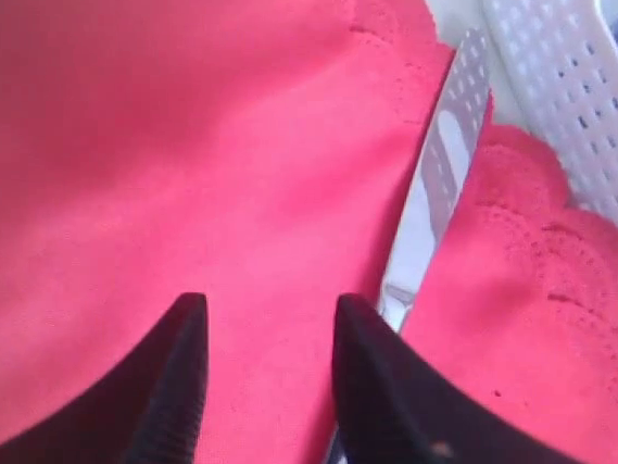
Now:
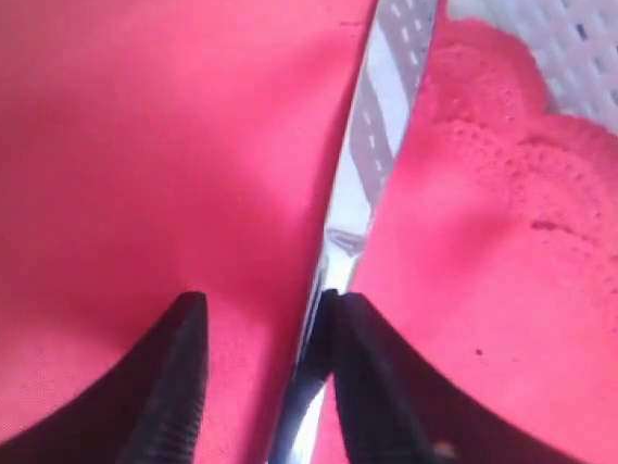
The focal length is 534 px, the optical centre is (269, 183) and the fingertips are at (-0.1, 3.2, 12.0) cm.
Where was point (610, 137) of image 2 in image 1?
[617, 232]
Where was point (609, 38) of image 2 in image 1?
[614, 156]
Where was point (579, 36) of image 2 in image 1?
[593, 151]
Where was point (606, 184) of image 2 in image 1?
[612, 270]
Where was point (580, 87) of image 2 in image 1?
[593, 189]
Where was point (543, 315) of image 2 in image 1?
[553, 370]
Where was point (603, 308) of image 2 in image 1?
[602, 369]
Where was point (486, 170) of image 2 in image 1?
[514, 248]
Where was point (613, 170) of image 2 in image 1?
[617, 259]
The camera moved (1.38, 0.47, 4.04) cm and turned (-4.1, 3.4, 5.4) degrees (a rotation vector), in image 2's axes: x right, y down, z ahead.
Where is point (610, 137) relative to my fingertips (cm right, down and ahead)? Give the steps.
Same point in image 1: (617, 232)
Lens distortion: small
Corrected for the turn = (617, 232) rotated by (4.1, -3.4, -5.4) degrees = (574, 162)
Shift in x = 574 - 610 = -36 px
Pixels from centre = 574 - 269 = 305 px
Depth = (focal length * move right - pixels from centre * move ahead) / shift = (534 * 1.38 - 305 * 4.04) / (-36) = (736.92 - 1232.2) / (-36) = -495.28 / (-36) = 13.8 cm
Right of the camera: about 8.7 cm
Down from the camera: about -1.2 cm
Offset = (right, down, depth) - fingertips = (8.7, -1.2, 13.8) - (-0.1, 3.2, 12.0) = (8.8, -4.4, 1.8) cm
Is that point where the fingertips would close? no
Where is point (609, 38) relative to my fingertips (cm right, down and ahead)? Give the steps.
Same point in image 1: (614, 156)
Lens distortion: small
Corrected for the turn = (614, 156) rotated by (4.1, -3.4, -5.4) degrees = (568, 89)
Shift in y = 89 - 38 = 51 px
Pixels from centre = 89 - 183 = -94 px
Depth = (focal length * move down - pixels from centre * move ahead) / shift = (534 * 0.47 - (-94) * 4.04) / 51 = (250.98 - (-379.76)) / 51 = 630.74 / 51 = 12.4 cm
Right of the camera = (x - centre x) * depth / focal length = (609 - 269) * 12.4 / 534 = 7.9 cm
Down from the camera = (y - centre y) * depth / focal length = (38 - 183) * 12.4 / 534 = -3.4 cm
Offset = (right, down, depth) - fingertips = (7.9, -3.4, 12.4) - (-0.1, 3.2, 12.0) = (8.0, -6.6, 0.4) cm
Is that point where the fingertips would close? no
